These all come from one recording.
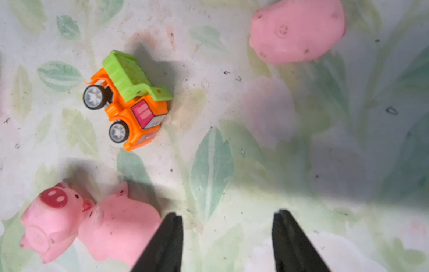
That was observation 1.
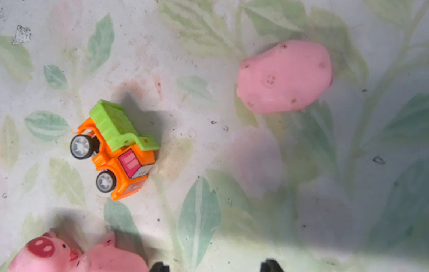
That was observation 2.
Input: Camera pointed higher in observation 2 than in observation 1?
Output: yes
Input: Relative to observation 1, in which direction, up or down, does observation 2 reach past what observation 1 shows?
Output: up
